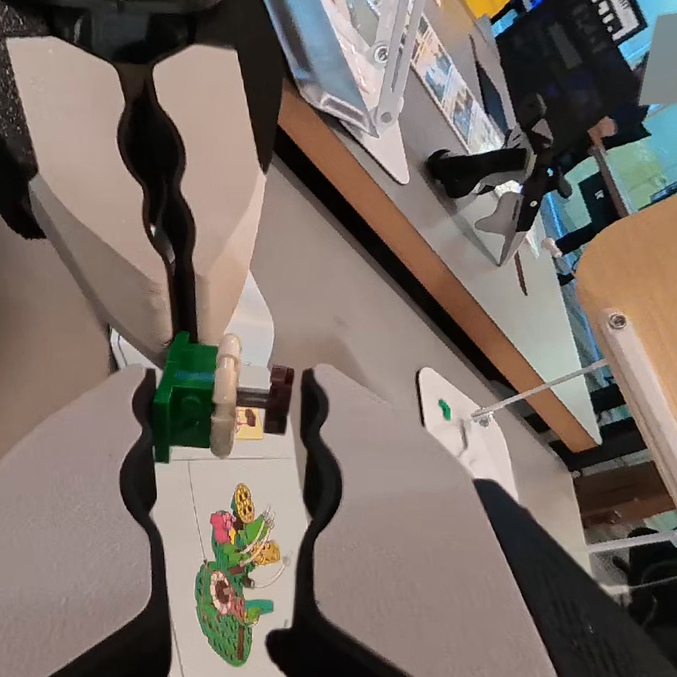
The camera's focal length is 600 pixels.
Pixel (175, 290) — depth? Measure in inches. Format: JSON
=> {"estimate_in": 6.0}
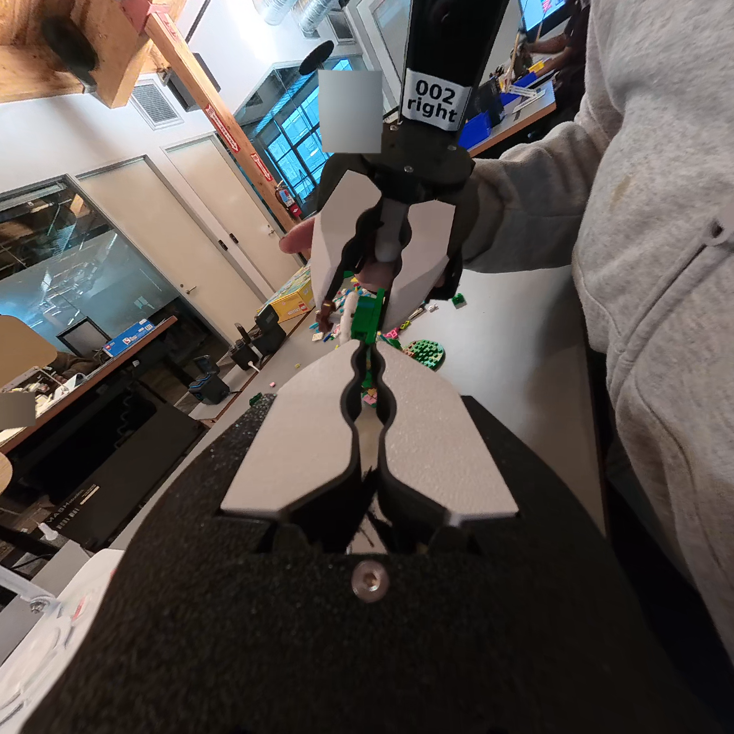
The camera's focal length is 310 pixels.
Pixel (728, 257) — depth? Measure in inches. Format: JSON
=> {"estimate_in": 3.6}
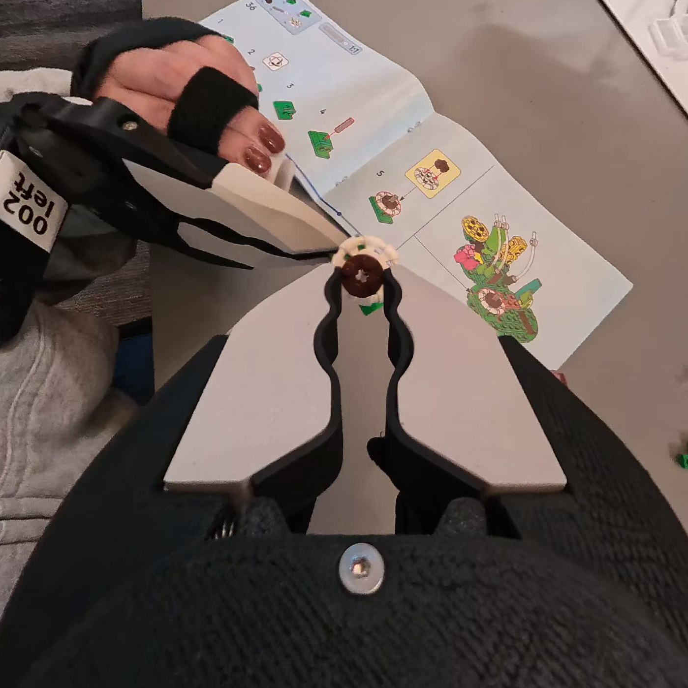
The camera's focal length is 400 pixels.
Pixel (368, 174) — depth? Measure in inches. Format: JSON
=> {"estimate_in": 10.9}
